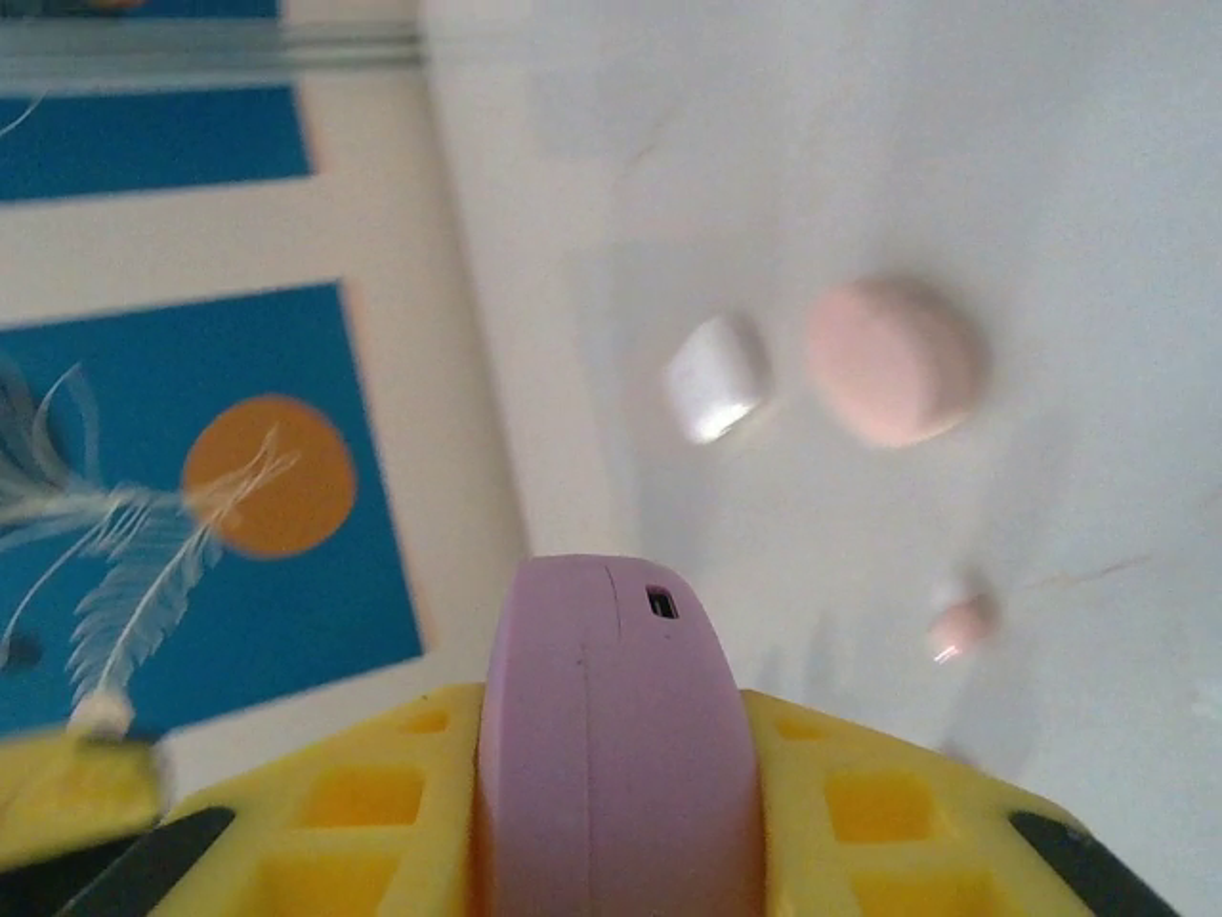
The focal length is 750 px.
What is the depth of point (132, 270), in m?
0.717
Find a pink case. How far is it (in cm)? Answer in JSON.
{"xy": [896, 362], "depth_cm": 21.2}
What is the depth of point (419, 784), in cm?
7.0
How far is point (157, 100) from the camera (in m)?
0.723
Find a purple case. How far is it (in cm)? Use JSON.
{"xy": [608, 747], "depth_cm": 6.8}
